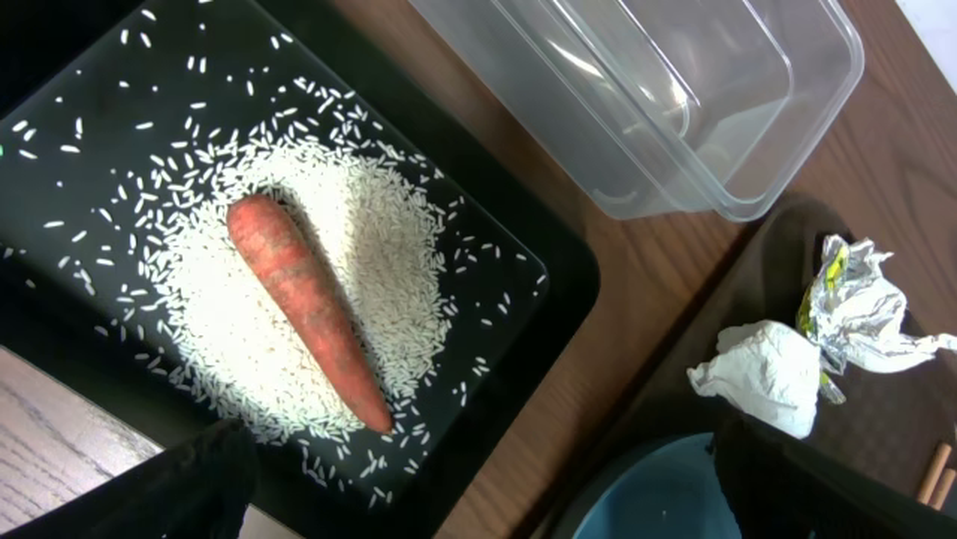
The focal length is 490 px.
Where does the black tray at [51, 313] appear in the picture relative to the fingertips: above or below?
The black tray at [51, 313] appears above the fingertips in the picture.

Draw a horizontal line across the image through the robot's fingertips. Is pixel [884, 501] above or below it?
In the image, pixel [884, 501] is below the robot's fingertips.

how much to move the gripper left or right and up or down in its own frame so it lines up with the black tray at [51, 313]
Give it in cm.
Move 18.6 cm left and 3.6 cm down.

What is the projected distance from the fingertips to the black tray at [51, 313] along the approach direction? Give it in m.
About 0.108 m.

